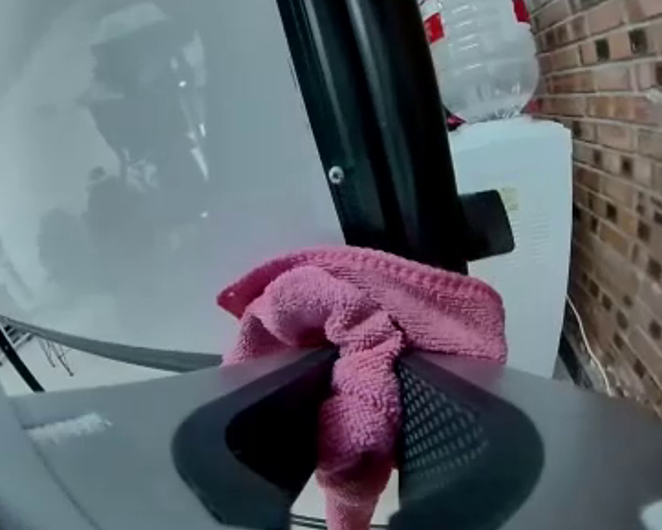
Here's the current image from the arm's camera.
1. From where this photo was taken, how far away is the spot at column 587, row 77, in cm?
37.6
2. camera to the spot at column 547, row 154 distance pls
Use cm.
41.5
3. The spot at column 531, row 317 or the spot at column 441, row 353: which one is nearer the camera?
spot at column 441, row 353
